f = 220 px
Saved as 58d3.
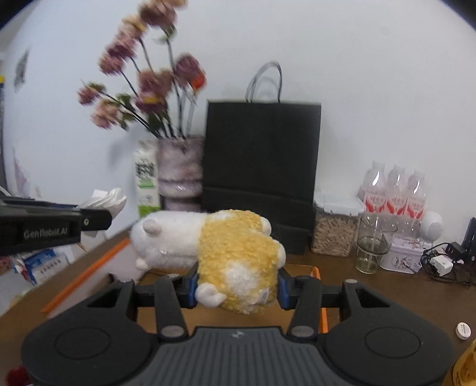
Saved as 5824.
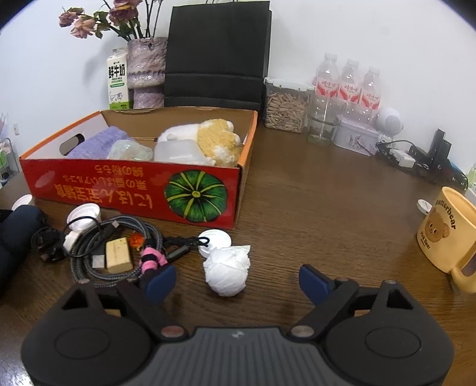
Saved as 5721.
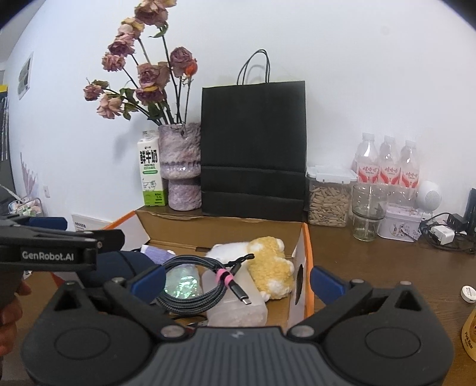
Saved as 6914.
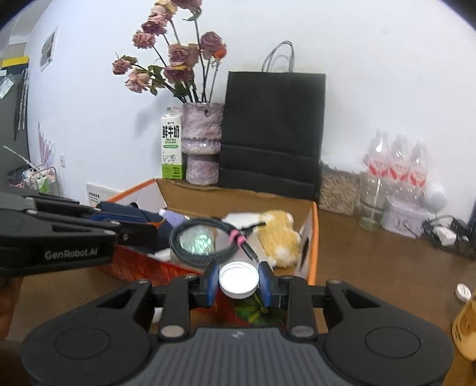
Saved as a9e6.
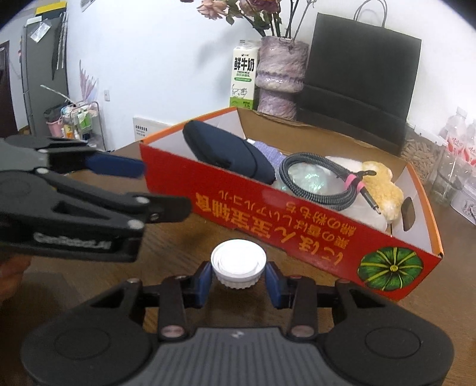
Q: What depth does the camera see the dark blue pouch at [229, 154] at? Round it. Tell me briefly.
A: Maybe 20 centimeters.
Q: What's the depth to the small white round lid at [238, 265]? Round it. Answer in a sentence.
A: The depth is 14 centimeters.
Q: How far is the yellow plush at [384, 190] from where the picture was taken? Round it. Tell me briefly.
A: Approximately 23 centimeters.
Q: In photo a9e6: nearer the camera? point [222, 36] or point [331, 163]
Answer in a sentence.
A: Point [331, 163] is closer to the camera.
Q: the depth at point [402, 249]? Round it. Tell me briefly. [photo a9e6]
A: Approximately 14 centimeters.
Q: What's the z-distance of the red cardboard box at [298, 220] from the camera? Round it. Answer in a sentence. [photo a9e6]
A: The camera is 18 centimeters from the red cardboard box at [298, 220].
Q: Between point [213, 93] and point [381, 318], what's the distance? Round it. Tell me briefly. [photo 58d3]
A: Approximately 60 centimeters.
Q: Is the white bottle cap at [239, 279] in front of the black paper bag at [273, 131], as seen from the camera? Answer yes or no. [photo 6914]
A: Yes
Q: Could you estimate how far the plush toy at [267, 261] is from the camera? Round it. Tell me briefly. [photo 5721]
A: Depth: 28 centimeters.
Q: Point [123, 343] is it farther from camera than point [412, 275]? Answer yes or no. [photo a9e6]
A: No
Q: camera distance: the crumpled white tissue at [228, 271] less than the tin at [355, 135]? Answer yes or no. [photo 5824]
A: Yes
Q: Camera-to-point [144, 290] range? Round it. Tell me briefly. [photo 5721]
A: 10 centimeters or so.
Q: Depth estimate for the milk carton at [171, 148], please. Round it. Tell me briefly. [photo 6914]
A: 65 centimeters from the camera.
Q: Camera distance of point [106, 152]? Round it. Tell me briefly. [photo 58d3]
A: Depth: 72 centimeters.
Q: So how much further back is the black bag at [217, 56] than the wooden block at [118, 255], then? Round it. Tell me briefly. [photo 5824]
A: Just about 25 centimeters.
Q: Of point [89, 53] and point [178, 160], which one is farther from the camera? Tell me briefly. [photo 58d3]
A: Probably point [89, 53].
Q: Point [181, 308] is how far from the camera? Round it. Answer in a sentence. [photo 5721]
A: I'd say 21 centimeters.
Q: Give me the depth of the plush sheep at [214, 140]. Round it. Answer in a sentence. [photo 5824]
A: That's 28 centimeters.
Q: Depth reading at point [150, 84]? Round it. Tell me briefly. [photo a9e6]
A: About 90 centimeters.
